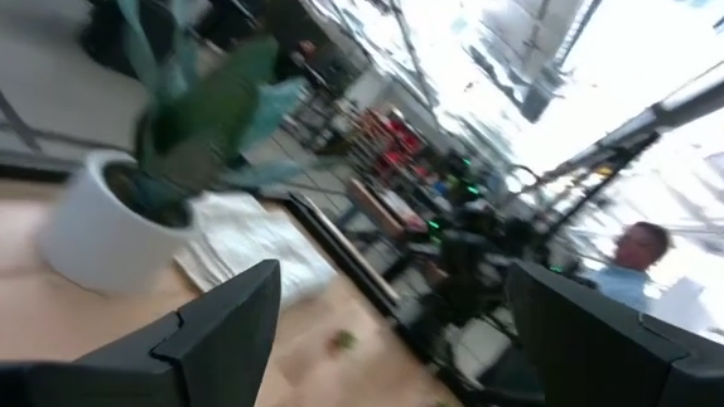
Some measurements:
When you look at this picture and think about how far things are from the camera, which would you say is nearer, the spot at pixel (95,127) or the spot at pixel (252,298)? Closer: the spot at pixel (252,298)
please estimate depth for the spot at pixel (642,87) Around 3.38 m.
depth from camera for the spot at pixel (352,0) About 4.82 m from the camera.
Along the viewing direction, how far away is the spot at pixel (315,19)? Depth: 4.88 m.
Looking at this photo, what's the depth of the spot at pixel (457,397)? Depth: 0.73 m.
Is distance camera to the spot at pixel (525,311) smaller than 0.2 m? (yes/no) yes
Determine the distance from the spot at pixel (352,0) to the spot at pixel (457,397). It's about 4.94 m.
